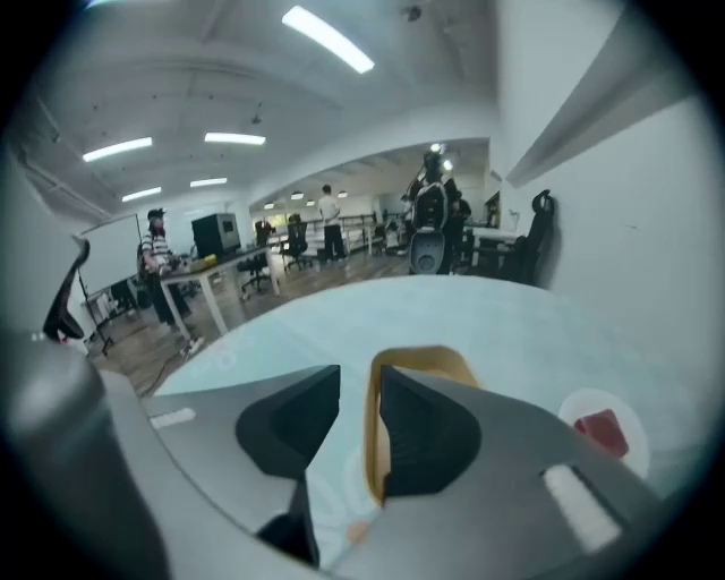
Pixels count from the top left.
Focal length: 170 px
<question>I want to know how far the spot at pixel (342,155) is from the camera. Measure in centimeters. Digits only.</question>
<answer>316.8</answer>
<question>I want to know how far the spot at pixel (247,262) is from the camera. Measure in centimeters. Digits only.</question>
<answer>249.3</answer>
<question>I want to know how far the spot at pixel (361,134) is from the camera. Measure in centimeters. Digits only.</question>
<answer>272.7</answer>
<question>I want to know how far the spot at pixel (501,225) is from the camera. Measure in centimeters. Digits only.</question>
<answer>210.2</answer>
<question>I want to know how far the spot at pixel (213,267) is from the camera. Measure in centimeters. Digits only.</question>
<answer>120.0</answer>
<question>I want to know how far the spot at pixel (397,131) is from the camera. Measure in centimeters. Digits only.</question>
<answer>240.0</answer>
